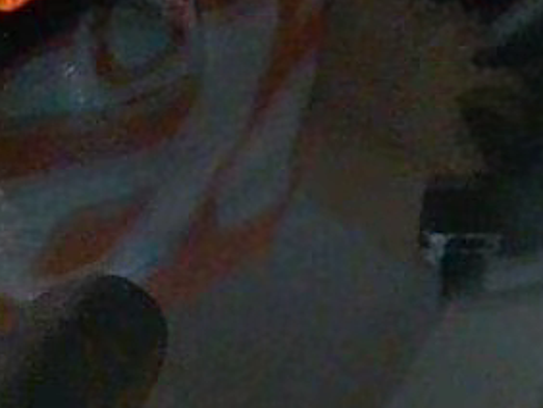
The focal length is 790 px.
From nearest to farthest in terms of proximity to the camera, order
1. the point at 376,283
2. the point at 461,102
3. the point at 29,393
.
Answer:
the point at 29,393, the point at 376,283, the point at 461,102

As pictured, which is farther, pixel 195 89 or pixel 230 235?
pixel 195 89

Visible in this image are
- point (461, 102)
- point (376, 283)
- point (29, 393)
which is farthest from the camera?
point (461, 102)

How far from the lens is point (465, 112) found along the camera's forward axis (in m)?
0.257

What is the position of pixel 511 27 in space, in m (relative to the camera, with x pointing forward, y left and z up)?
(0.273, -0.085, 0.061)

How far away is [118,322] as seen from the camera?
0.092m

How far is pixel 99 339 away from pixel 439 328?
14.5 centimetres

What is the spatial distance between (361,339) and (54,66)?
0.472ft

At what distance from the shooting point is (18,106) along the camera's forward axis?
0.265 metres

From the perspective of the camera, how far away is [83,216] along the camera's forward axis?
0.238 m

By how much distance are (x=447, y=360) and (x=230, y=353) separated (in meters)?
0.059

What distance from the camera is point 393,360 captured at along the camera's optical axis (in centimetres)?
20.8

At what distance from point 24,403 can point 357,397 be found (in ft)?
0.471

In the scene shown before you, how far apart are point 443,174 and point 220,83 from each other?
0.268 ft

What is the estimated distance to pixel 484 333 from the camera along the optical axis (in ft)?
0.695

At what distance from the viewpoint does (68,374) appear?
78 millimetres

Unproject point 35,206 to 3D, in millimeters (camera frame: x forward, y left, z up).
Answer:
(241, 71, -2)

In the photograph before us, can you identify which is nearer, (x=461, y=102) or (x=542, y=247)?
(x=542, y=247)

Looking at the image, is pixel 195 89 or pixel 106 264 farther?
pixel 195 89

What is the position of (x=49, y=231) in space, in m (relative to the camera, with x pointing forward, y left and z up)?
(0.235, 0.066, -0.009)

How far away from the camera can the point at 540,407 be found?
0.654 ft

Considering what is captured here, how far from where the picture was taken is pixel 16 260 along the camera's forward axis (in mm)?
230
